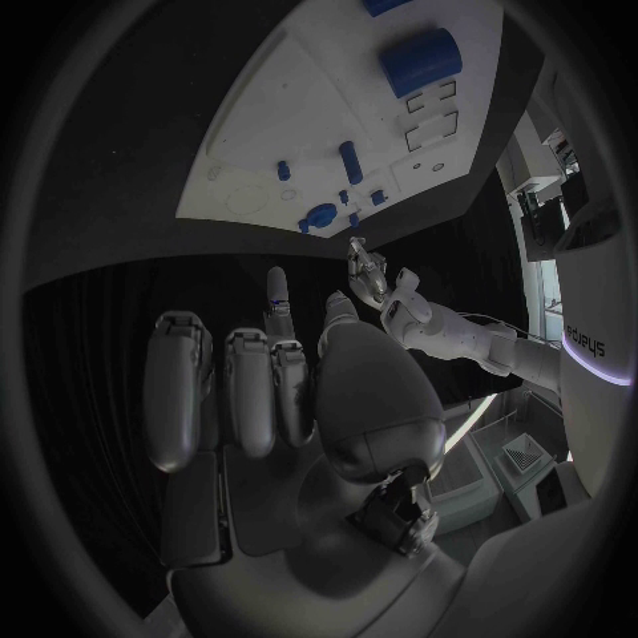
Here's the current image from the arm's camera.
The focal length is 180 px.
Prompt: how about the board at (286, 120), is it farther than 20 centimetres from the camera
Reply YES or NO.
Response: NO.

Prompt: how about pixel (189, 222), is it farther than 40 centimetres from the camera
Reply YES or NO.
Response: NO.

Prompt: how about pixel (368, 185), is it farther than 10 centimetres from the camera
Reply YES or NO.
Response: YES.

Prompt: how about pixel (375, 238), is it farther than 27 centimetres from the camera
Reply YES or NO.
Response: YES.

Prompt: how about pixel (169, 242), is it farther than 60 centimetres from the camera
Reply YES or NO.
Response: NO.

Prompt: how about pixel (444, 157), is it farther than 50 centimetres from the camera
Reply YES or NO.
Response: NO.

